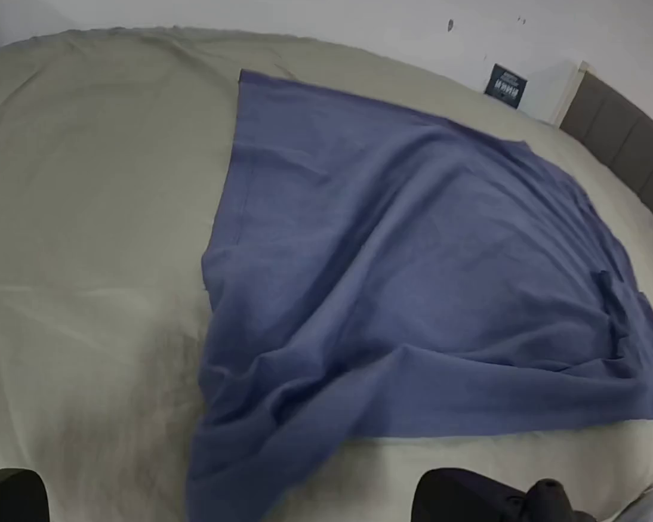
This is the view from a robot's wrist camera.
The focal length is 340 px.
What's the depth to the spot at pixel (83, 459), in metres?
About 0.102 m.
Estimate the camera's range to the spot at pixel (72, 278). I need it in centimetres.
About 16.1 cm.
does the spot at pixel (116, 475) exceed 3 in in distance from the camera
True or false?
True.
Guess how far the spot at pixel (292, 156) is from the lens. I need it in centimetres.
About 30.7 cm.
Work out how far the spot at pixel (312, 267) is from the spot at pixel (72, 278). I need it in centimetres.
About 14.9 cm.
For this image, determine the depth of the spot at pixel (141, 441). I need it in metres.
About 0.119 m.
